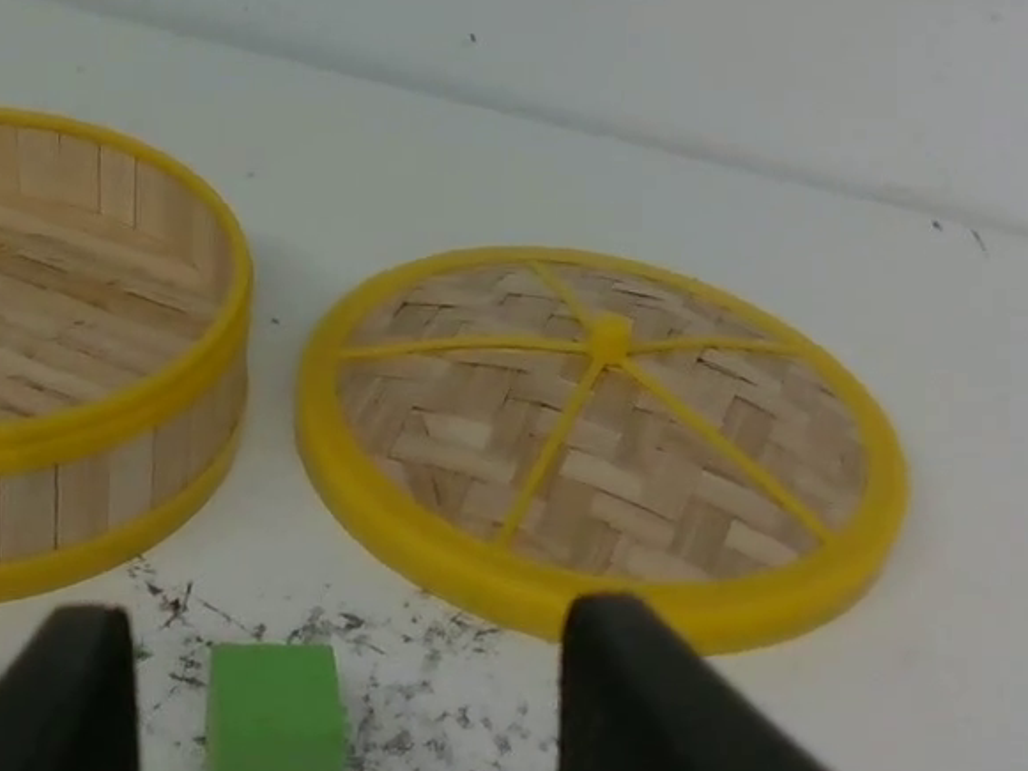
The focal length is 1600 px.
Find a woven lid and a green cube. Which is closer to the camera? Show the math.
Woven lid: at (579, 430), depth ≈ 55.5 cm
Green cube: at (273, 683), depth ≈ 44.4 cm
Comparison: 44.4 < 55.5
Answer: green cube
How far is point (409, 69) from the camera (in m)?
0.846
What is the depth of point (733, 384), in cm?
58.5
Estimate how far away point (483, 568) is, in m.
0.515
